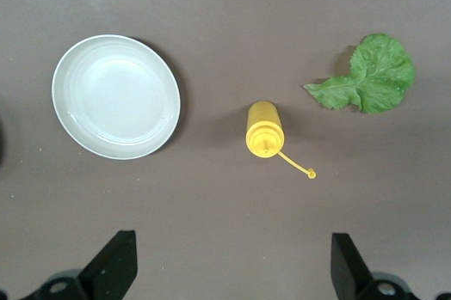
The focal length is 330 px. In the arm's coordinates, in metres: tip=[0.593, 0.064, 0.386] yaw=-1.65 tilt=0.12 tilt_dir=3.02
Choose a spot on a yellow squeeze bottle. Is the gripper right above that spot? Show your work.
Yellow squeeze bottle: at (265, 138)
Where the gripper would land: (250, 100)
Gap right in the picture ≈ 0.020 m
Gap up in the picture ≈ -0.019 m
Picture right, in the arm's axes = (cos(yaw), sin(yaw)) = (cos(-1.65), sin(-1.65)) = (-0.079, -0.997)
Picture up, in the arm's axes = (-sin(yaw), cos(yaw)) = (0.997, -0.079)
Move = gap right × picture right + gap up × picture up = 0.020 × (-0.079, -0.997) + (-0.019) × (0.997, -0.079) = (-0.021, -0.018) m
New position = tip + move = (0.593, 0.064) + (-0.021, -0.018) = (0.572, 0.046) m
Length of the move = √((-0.021)² + (-0.018)²) = 0.028 m
Lined up (within 0.02 m)? 0.028 ≥ 0.02, so no
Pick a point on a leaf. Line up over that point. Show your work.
Leaf: at (378, 81)
Where the gripper would land: (250, 100)
Gap right in the picture ≈ 0.200 m
Gap up in the picture ≈ 0.032 m
Picture right, in the arm's axes = (cos(yaw), sin(yaw)) = (cos(-1.65), sin(-1.65)) = (-0.079, -0.997)
Picture up, in the arm's axes = (-sin(yaw), cos(yaw)) = (0.997, -0.079)
Move = gap right × picture right + gap up × picture up = 0.200 × (-0.079, -0.997) + 0.032 × (0.997, -0.079) = (0.016, -0.202) m
New position = tip + move = (0.593, 0.064) + (0.016, -0.202) = (0.609, -0.138) m
Length of the move = √(0.016² + (-0.202)²) = 0.203 m
Lined up already (within 0.02 m)? 0.203 ≥ 0.02, so no
